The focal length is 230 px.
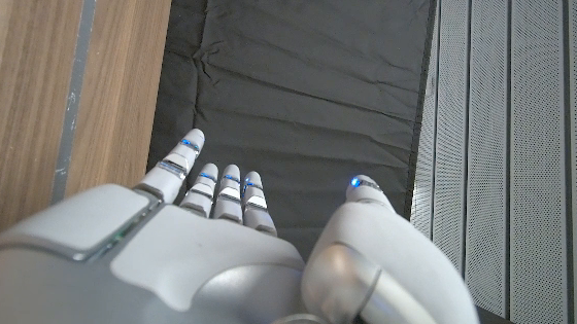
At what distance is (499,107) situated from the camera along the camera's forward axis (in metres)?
1.269

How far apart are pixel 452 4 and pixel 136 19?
6.235ft

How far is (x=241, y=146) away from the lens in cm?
60.2

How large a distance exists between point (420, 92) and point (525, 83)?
739mm

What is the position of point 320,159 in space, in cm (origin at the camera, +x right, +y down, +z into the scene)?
(9.6, -0.5, 70.7)

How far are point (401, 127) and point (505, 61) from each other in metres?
0.911

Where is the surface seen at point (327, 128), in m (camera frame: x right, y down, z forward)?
(0.116, -0.097, 0.717)

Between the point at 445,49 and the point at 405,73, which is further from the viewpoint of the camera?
the point at 445,49

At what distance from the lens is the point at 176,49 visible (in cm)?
53.5

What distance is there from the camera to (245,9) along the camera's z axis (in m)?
0.618

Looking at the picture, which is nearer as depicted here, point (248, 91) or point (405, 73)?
point (248, 91)

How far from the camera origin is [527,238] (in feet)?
3.637

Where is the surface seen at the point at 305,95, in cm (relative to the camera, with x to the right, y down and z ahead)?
(4.8, -18.5, 68.9)

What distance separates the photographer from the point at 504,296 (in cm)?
115.1

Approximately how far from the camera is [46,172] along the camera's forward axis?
6.58 inches

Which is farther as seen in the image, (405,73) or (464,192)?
(464,192)

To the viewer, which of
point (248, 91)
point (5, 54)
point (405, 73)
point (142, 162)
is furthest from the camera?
point (405, 73)

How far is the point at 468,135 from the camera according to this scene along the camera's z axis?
1389 mm

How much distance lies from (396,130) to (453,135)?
90.1 centimetres

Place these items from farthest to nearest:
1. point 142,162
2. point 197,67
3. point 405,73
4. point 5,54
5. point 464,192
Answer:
point 464,192 > point 405,73 > point 197,67 > point 142,162 > point 5,54

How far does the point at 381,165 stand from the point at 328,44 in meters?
0.405

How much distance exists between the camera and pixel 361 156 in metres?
0.767

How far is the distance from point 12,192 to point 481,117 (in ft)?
5.711
